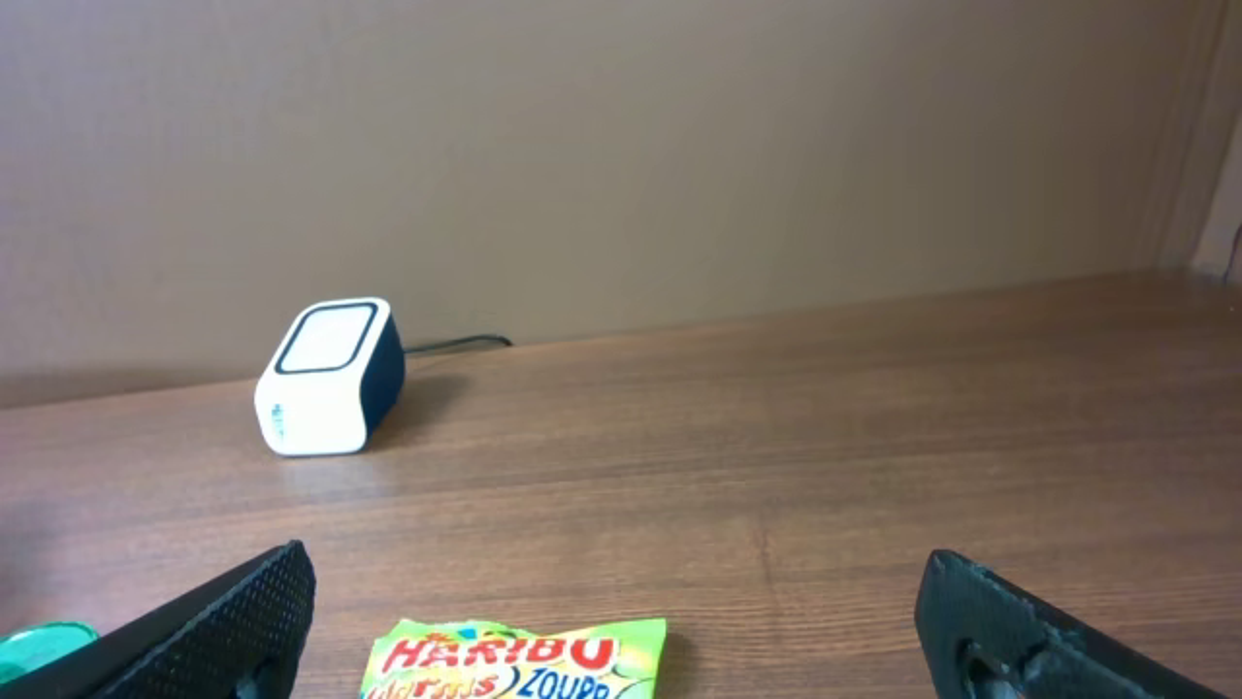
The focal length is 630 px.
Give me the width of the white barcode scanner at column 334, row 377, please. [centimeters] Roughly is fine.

11

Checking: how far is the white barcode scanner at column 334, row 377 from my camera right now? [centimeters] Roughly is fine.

48

